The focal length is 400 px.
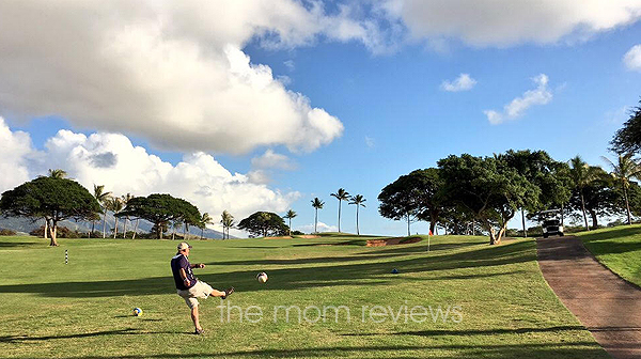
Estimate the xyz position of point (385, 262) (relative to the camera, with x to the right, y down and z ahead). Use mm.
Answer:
(4889, 6263, 30109)

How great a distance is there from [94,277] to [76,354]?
20519 mm

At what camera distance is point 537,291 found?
50.6ft

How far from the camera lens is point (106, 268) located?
3106cm

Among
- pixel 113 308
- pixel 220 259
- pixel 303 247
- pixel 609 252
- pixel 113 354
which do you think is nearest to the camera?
pixel 113 354

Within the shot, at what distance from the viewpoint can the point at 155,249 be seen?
4966 cm

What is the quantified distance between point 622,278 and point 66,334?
20.8 metres

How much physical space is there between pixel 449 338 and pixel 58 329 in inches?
404

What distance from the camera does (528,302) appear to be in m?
13.6

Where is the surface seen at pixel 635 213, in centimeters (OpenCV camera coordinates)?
(6027, 645, 7625)

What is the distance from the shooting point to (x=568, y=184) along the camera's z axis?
4553 cm

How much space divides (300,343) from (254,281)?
42.3ft

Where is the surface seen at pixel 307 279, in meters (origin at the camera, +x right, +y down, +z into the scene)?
(-0.70, 5.22, 20.78)

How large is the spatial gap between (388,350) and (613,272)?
15685mm

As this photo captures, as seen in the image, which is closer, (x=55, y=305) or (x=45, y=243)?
(x=55, y=305)

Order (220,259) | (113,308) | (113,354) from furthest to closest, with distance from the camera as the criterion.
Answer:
(220,259)
(113,308)
(113,354)

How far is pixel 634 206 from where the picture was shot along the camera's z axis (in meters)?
72.9

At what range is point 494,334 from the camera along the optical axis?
9.80 meters

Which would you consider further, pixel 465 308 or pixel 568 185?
pixel 568 185

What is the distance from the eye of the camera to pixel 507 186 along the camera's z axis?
38.3 m

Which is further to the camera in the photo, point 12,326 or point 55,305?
point 55,305

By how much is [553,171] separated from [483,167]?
33.3ft

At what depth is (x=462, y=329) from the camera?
1031 centimetres
